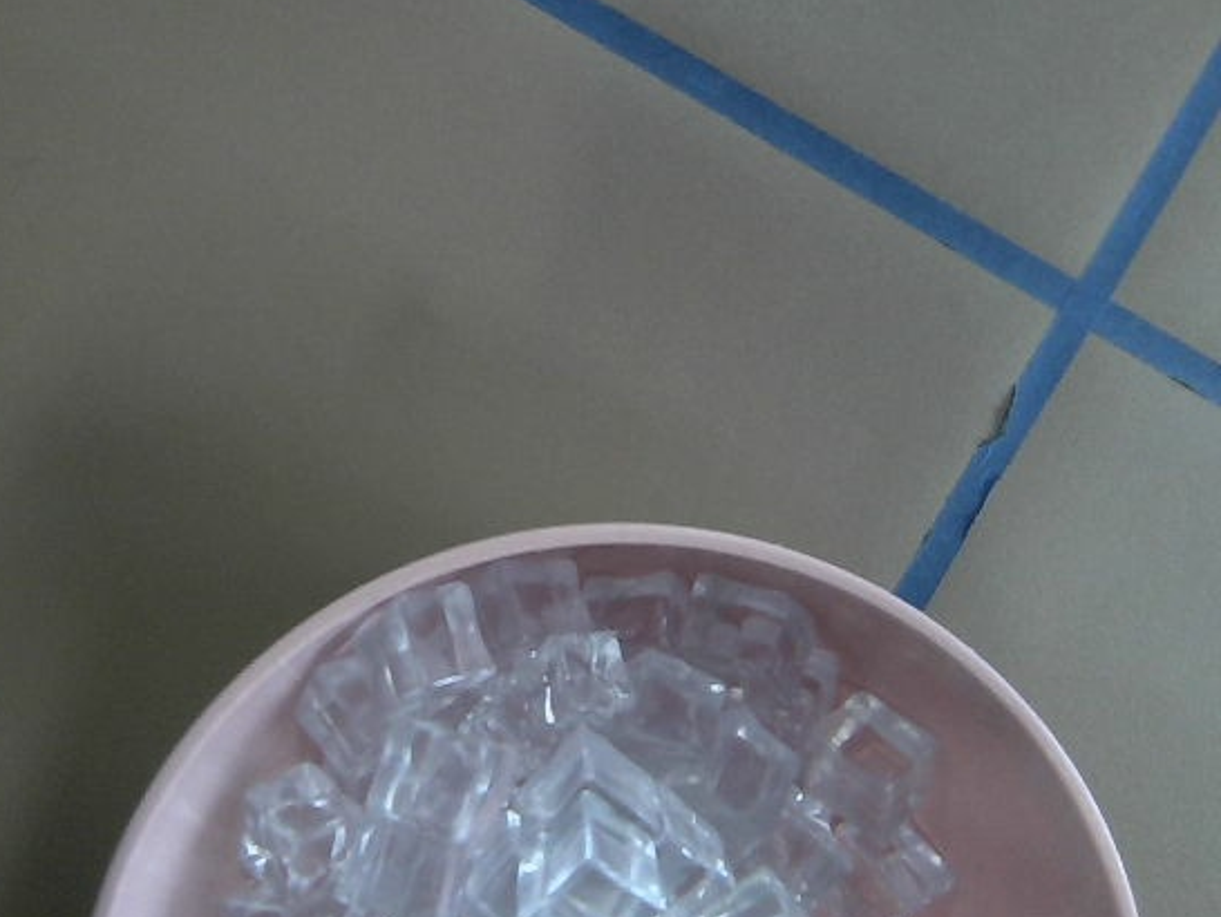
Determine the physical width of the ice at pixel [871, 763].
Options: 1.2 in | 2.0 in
1.2 in
